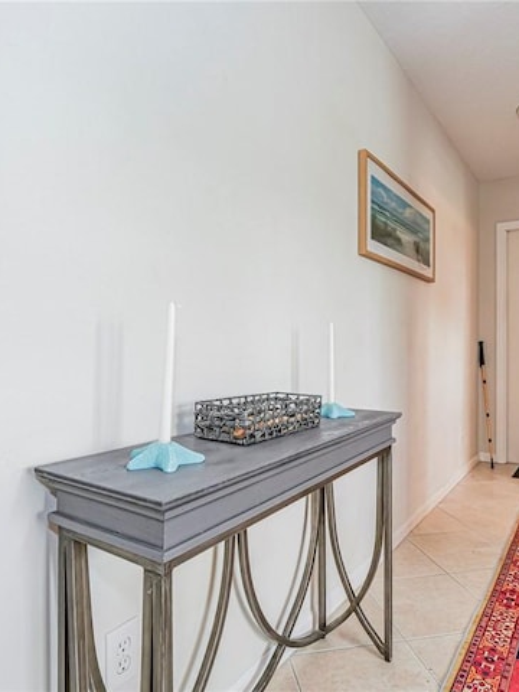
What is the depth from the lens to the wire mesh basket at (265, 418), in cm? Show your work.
Edge pixels: (193, 426), (322, 411)
Actual span across the view: about 30.2 cm
Span in the image = sqrt((322 - 193)^2 + (426 - 411)^2) = 130 px
Focal length: about 490 px
Depth = focal length * actual span / span in the image = 490 * 30.2 / 130 = 113.8 cm
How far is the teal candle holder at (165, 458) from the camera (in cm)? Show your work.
Edge pixels: (129, 457), (205, 457)
Actual span across the view: about 13.6 cm
Span in the image = 205 - 129 = 76 px
Depth = focal length * actual span / span in the image = 490 * 13.6 / 76 = 87.7 cm
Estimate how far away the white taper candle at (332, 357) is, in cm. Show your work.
Edge pixels: (332, 322), (331, 403)
Actual span across the view: about 24.4 cm
Span in the image = sqrt((332 - 331)^2 + (403 - 322)^2) = 81 px
Depth = focal length * actual span / span in the image = 490 * 24.4 / 81 = 147.6 cm
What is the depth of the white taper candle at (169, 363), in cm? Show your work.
Edge pixels: (175, 304), (165, 442)
Actual span across the view: about 25.4 cm
Span in the image = sqrt((175 - 165)^2 + (442 - 304)^2) = 138 px
Depth = focal length * actual span / span in the image = 490 * 25.4 / 138 = 90.2 cm
